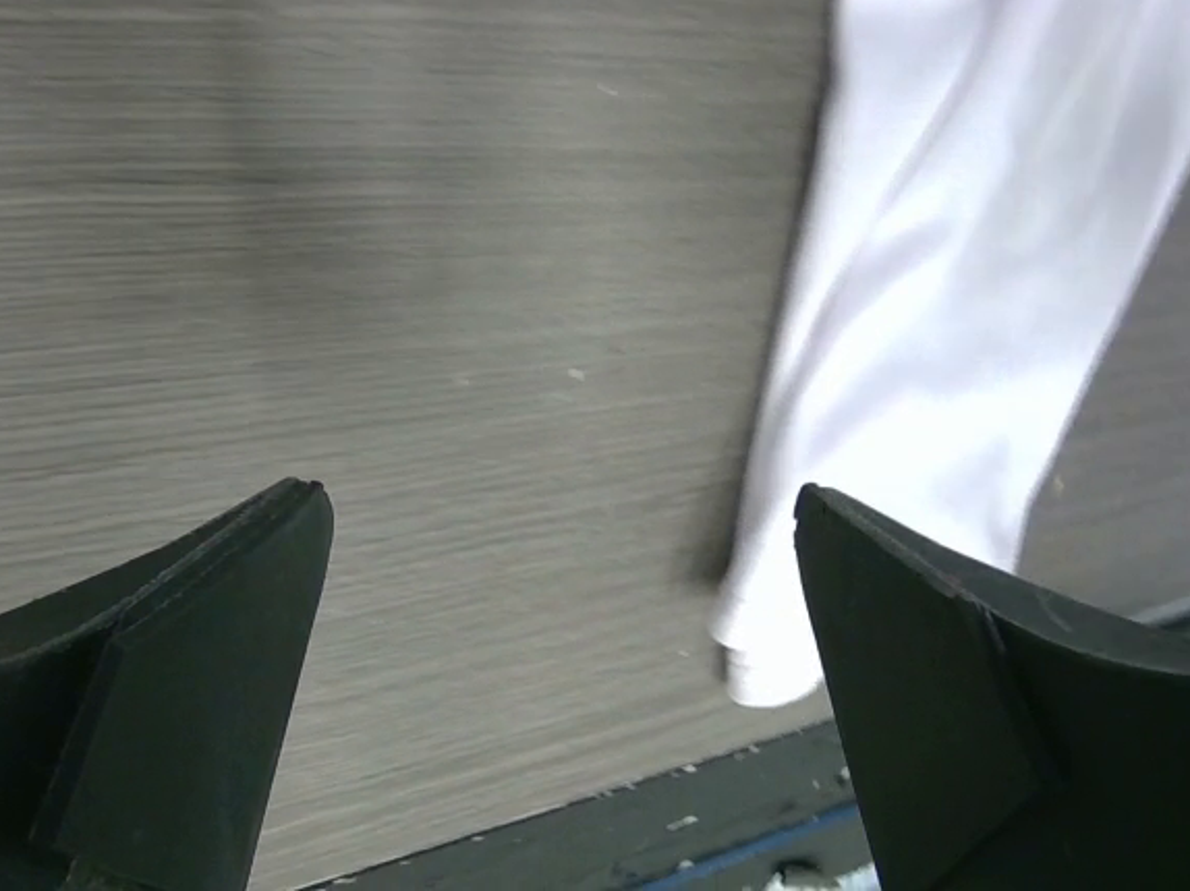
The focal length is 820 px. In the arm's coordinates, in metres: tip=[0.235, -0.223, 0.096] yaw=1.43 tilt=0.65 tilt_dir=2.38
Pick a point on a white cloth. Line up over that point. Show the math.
White cloth: pixel (1035, 46)
Spot straight below the gripper: (438, 366)
Offset right in the picture ~ 0.202 m
Offset up in the picture ~ 0.085 m
Picture right, in the arm's axes = (cos(yaw), sin(yaw)) = (cos(1.43), sin(1.43)) = (0.140, 0.990)
Picture up, in the arm's axes = (-sin(yaw), cos(yaw)) = (-0.990, 0.140)
Move = offset right * picture right + offset up * picture up = 0.202 * (0.140, 0.990) + 0.085 * (-0.990, 0.140) = (-0.056, 0.212) m
New position = tip + move = (0.235, -0.223) + (-0.056, 0.212) = (0.179, -0.011) m
Distance to move = sqrt((-0.056)**2 + 0.212**2) = 0.219 m
Already lined up (within 0.02 m)? 0.219 >= 0.02, so no
